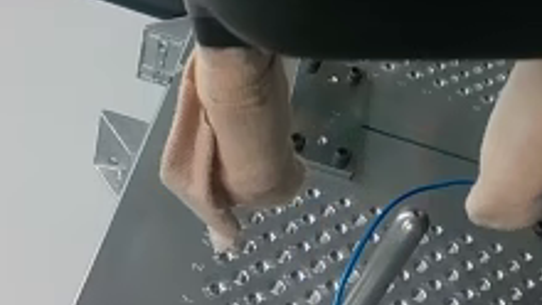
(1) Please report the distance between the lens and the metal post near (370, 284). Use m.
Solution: 0.273 meters
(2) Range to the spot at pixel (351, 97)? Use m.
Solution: 0.508 meters
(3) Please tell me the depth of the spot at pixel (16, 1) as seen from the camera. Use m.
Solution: 1.550 meters
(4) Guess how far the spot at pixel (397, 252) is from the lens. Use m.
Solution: 0.254 meters
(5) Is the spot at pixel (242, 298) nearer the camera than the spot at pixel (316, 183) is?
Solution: yes
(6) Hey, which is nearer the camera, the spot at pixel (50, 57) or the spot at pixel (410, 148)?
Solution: the spot at pixel (410, 148)
